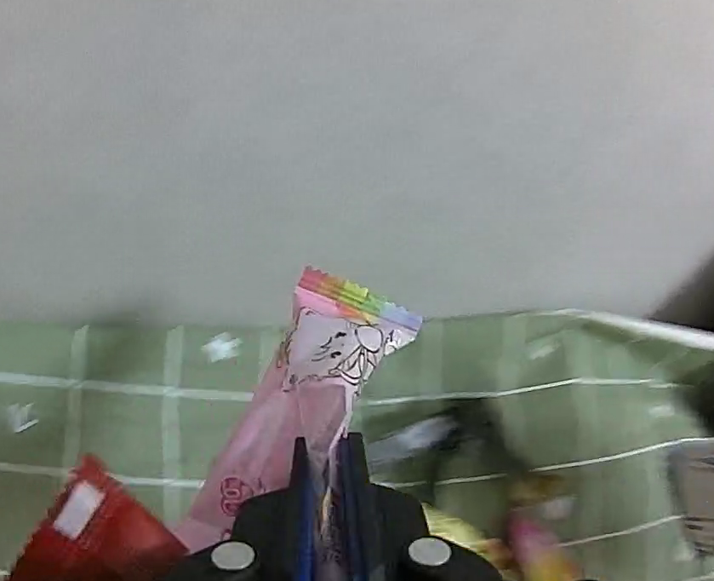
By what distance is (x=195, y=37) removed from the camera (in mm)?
166

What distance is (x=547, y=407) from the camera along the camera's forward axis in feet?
0.951

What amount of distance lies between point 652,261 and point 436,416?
0.182 meters

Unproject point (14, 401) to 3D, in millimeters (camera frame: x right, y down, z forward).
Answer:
(-156, 48, 196)

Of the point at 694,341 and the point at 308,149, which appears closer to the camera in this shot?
the point at 308,149

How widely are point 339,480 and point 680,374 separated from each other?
341mm

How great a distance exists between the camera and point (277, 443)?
0.107m

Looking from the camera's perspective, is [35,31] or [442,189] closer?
[35,31]

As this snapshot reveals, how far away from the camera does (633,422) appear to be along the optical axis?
0.287 metres

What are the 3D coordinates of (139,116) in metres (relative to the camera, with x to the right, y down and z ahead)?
(-0.083, -0.069, 0.182)

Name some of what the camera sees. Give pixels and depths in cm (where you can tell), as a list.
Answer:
- long pink candy wrapper [319,372]: 11.3 cm
- red wrapper [89,543]

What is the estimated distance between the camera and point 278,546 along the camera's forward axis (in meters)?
0.078

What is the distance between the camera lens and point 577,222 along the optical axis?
10.71 inches

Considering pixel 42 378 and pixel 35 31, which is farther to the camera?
pixel 42 378

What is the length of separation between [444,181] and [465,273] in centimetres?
6.3

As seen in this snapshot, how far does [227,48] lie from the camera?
17.3 cm

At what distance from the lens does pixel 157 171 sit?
0.201 metres

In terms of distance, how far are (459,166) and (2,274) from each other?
22.4 cm
